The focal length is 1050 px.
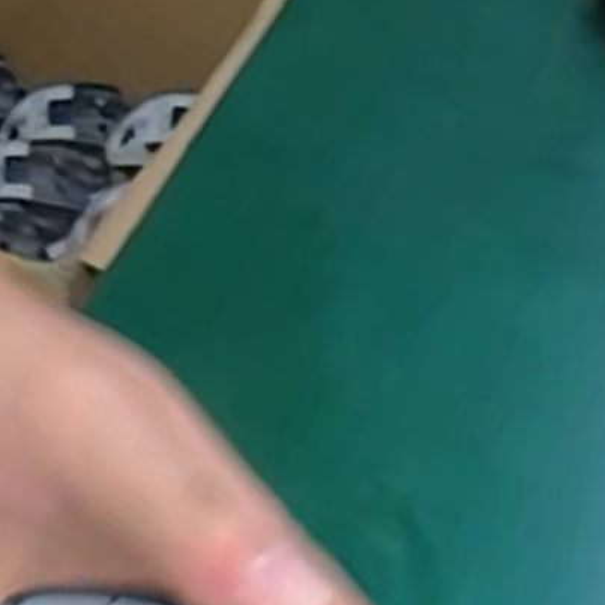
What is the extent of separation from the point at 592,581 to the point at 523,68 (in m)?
0.280

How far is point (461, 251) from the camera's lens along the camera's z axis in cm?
43.2

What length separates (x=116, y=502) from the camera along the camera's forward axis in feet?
0.674

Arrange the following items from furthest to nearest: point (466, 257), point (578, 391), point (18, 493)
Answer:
point (466, 257), point (578, 391), point (18, 493)

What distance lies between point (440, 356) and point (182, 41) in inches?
19.71

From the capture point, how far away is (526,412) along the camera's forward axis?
359mm

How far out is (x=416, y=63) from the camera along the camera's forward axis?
51.1 centimetres

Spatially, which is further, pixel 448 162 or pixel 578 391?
pixel 448 162

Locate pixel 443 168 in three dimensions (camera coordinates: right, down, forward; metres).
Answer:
(0.063, -0.059, 0.468)

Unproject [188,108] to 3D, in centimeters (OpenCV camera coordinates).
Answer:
(-8.7, -14.8, 83.9)

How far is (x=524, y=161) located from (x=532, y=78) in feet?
0.193

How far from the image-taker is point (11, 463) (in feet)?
0.714

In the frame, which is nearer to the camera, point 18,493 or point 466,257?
point 18,493

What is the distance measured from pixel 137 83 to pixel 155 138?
0.063 m

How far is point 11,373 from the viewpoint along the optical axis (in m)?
0.215

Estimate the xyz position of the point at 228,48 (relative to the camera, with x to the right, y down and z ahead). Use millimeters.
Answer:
(-51, -178, 771)

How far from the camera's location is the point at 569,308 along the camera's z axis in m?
0.399

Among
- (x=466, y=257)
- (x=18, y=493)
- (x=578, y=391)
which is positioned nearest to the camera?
(x=18, y=493)

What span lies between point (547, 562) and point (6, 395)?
0.586 ft

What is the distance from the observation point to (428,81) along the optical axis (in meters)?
0.501

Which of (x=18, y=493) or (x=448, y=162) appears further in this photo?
(x=448, y=162)

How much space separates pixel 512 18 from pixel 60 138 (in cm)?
44.8

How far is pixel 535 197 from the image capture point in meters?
0.449
